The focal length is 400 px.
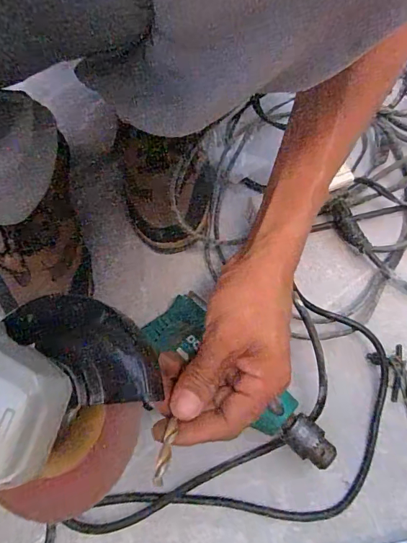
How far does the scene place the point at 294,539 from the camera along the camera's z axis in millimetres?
336

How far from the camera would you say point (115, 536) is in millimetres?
344

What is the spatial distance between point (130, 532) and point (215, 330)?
22.3cm

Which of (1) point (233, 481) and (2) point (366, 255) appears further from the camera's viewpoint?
(2) point (366, 255)

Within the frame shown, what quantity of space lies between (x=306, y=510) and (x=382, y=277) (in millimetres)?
226

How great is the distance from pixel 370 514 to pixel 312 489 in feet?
0.162

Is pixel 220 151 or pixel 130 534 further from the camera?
pixel 220 151

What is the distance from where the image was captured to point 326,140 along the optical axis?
0.858ft

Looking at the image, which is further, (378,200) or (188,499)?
(378,200)

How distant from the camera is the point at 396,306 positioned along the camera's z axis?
1.316ft

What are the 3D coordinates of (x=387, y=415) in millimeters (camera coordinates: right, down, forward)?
(166, 128, 364)

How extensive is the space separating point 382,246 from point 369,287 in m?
0.063

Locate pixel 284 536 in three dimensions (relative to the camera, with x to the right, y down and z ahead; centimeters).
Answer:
(6.7, 21.7, 33.7)

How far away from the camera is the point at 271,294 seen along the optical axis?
239 mm

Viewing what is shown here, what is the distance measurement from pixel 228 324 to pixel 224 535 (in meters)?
0.217

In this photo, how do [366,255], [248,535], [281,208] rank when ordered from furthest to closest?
[366,255] → [248,535] → [281,208]

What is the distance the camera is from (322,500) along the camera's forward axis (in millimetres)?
343

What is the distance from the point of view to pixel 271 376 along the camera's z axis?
0.777 ft

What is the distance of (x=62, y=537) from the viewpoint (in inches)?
13.49

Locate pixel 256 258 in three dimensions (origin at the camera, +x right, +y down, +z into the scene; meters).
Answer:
(0.033, -0.008, 0.247)

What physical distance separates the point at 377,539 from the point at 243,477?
116mm

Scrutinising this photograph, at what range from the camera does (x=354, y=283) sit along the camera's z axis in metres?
0.422

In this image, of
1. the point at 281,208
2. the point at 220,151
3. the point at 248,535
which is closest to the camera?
the point at 281,208
